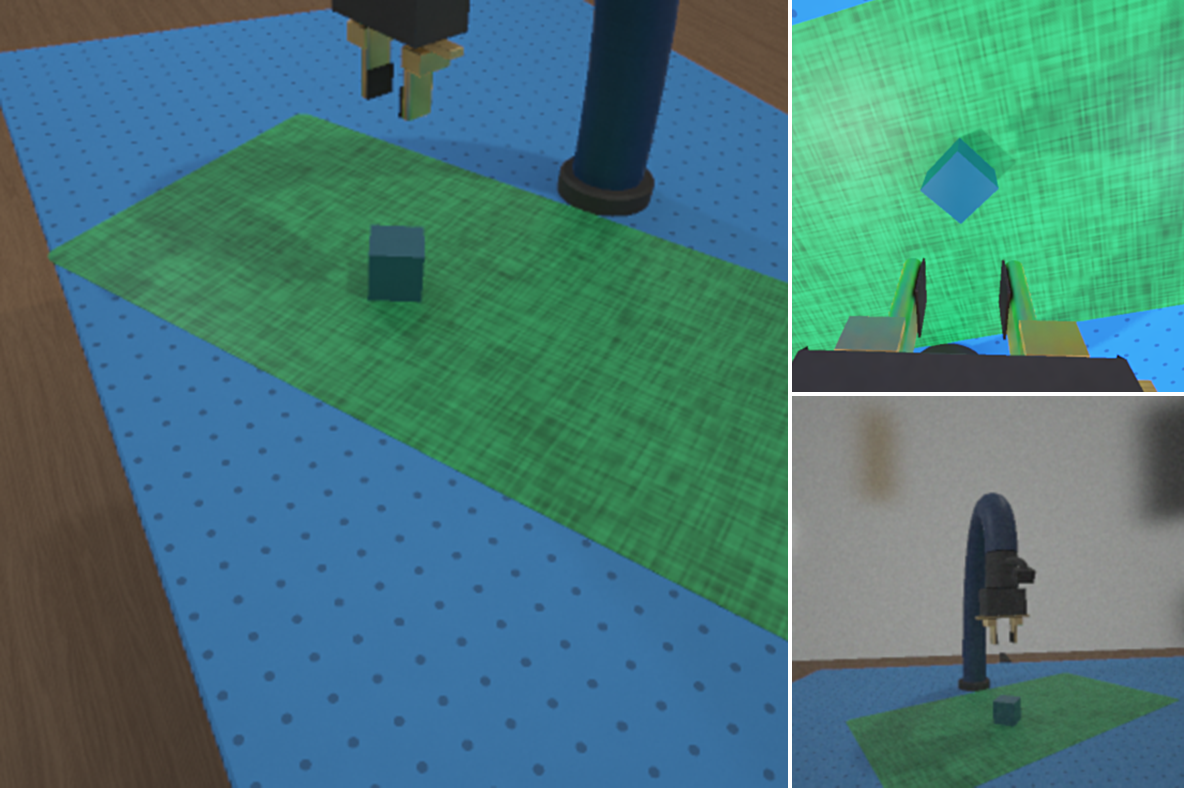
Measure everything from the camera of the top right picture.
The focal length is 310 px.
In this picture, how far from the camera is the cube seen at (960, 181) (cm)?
The cube seen at (960, 181) appears at a camera distance of 23.8 cm.
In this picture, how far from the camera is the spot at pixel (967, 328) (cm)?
The spot at pixel (967, 328) appears at a camera distance of 35.7 cm.
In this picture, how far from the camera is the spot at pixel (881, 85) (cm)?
The spot at pixel (881, 85) appears at a camera distance of 24.6 cm.
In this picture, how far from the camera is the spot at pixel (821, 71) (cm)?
The spot at pixel (821, 71) appears at a camera distance of 23.9 cm.
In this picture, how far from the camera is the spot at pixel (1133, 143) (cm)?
The spot at pixel (1133, 143) appears at a camera distance of 27.8 cm.
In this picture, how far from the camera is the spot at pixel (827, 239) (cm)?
The spot at pixel (827, 239) appears at a camera distance of 30.1 cm.
